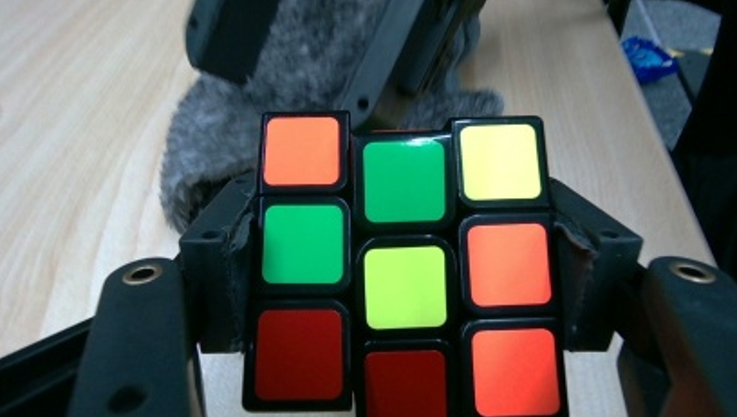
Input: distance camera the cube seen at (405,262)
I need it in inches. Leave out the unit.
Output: 2.7
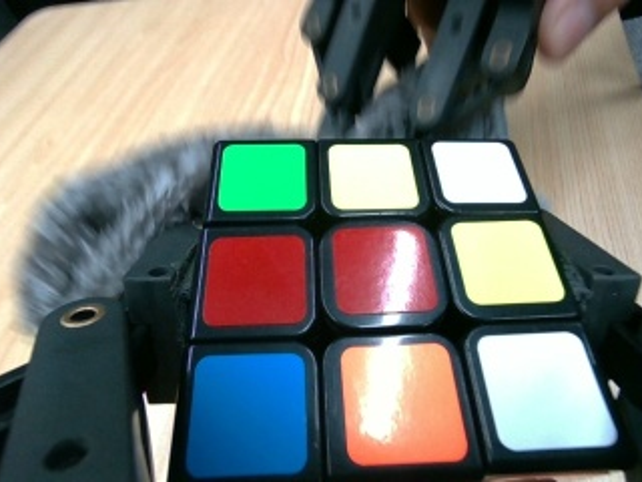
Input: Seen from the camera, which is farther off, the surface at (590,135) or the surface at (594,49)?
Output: surface at (594,49)
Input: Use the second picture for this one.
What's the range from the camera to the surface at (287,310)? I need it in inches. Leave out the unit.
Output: 2.9
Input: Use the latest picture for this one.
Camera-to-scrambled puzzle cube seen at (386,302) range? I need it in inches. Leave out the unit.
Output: 2.9
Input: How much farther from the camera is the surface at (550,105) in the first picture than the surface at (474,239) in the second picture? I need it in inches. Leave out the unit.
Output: 4.6
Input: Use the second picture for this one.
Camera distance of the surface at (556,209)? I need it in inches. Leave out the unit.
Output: 8.6
